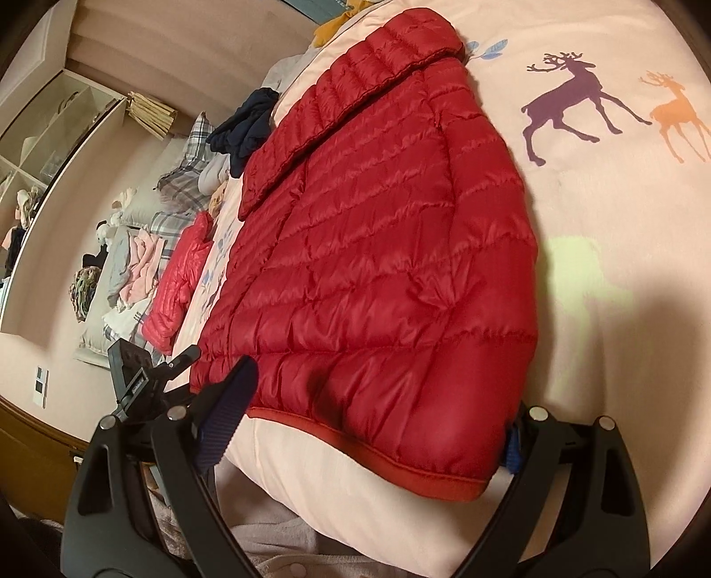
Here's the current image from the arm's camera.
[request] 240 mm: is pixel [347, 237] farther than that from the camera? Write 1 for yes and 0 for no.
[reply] 0
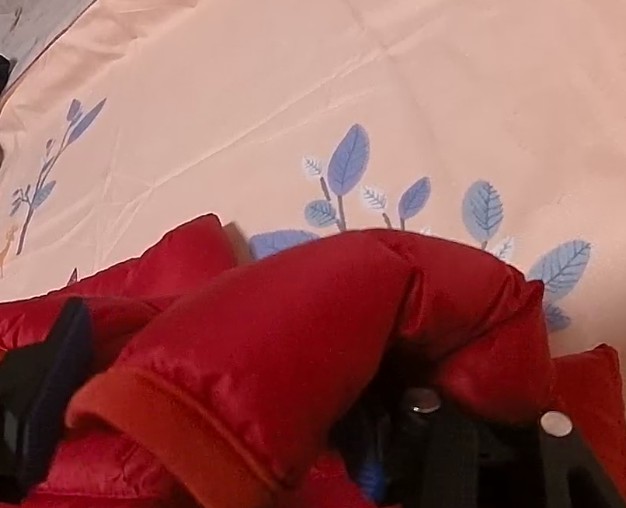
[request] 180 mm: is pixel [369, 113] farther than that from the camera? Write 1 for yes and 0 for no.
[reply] 1
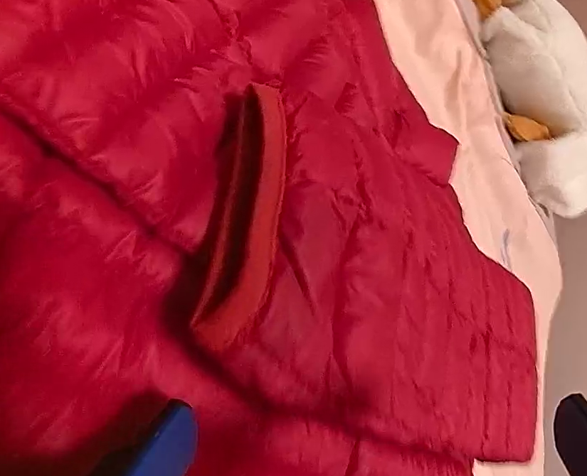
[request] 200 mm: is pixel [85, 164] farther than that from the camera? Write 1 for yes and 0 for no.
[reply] 0
